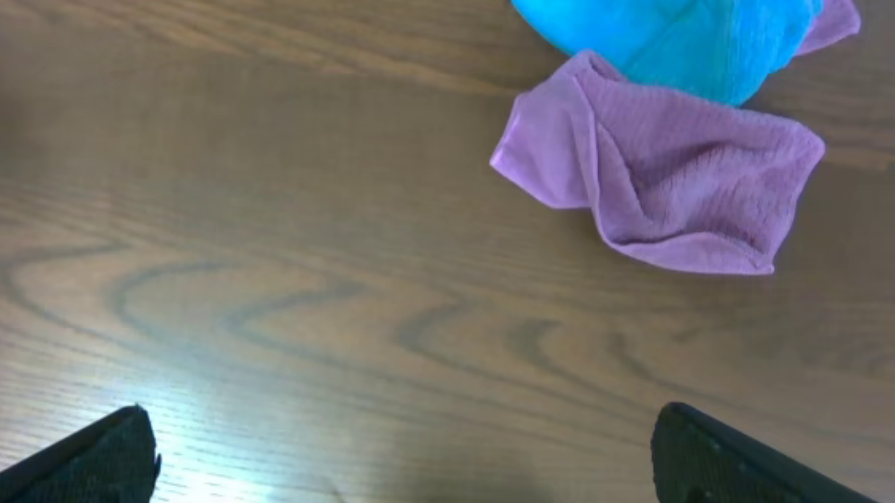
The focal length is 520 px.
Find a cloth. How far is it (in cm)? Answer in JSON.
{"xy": [684, 169], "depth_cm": 40.1}
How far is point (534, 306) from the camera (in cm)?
41.8
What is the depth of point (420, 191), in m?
0.430
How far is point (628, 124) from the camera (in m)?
0.396
